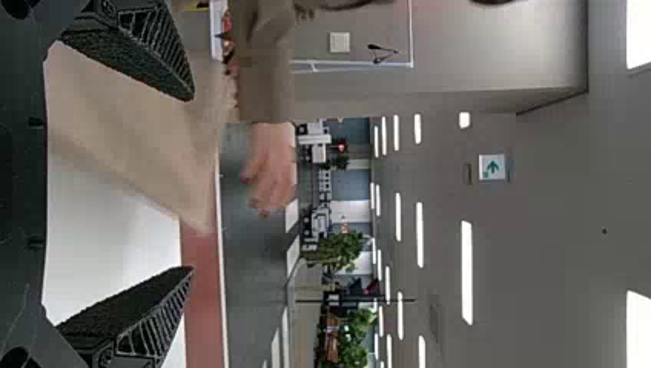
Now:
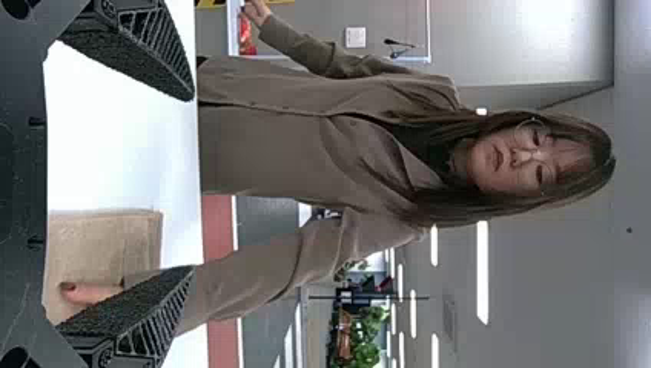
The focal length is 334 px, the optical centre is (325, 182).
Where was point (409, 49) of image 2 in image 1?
[392, 55]
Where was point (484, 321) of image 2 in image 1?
[469, 322]
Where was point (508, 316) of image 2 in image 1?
[492, 317]
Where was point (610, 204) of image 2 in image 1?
[586, 206]
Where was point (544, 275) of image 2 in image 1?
[526, 276]
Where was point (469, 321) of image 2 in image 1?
[454, 322]
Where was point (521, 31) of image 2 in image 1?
[500, 38]
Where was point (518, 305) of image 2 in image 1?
[501, 306]
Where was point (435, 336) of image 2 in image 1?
[422, 337]
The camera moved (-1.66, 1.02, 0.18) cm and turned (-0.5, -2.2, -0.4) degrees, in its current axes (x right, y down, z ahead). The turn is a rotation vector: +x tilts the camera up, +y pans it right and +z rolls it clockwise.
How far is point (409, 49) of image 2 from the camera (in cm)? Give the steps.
In image 1: (392, 55)
Lens distortion: small
Without the rotation = (392, 55) rotated by (0.5, 2.2, 0.4) degrees = (407, 51)
Disparity in x = 407 − 409 = -2 px, too small to triangulate
Estimated depth ≈ 203.0 cm
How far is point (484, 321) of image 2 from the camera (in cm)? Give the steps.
In image 1: (469, 322)
Lens distortion: small
Without the rotation = (469, 322) rotated by (0.5, 2.2, 0.4) degrees = (483, 322)
Disparity in x = 483 − 484 = -1 px, too small to triangulate
Estimated depth ≈ 397.0 cm
